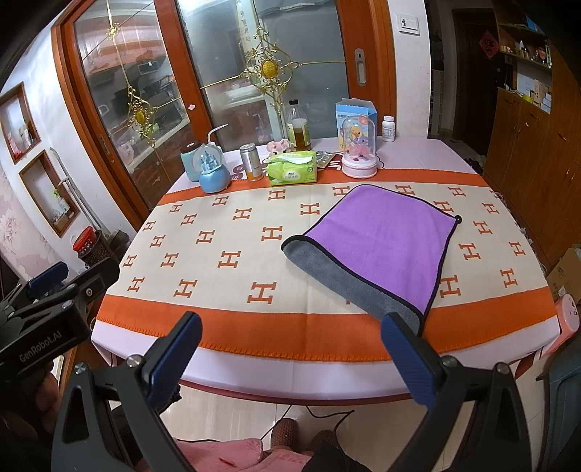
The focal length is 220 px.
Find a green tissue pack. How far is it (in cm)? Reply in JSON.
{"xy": [292, 168], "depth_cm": 58.3}
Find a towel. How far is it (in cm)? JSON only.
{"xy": [381, 232], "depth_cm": 44.1}
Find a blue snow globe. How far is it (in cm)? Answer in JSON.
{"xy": [214, 170], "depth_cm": 63.1}
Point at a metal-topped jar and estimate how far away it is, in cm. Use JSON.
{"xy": [251, 163], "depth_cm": 63.9}
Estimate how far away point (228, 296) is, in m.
0.408
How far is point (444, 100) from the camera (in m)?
2.107
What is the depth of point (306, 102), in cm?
78.5
